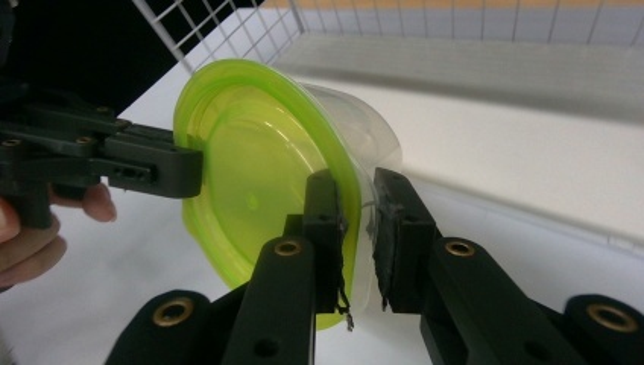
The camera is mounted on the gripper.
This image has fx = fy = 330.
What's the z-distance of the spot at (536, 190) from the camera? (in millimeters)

197 mm

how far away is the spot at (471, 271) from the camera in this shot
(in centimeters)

6.3 cm

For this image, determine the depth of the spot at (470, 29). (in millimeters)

306 mm

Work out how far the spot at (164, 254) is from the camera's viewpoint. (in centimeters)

28.2 cm

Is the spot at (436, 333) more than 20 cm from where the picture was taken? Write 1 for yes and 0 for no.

0

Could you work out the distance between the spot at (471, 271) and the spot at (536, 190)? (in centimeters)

16.8 cm

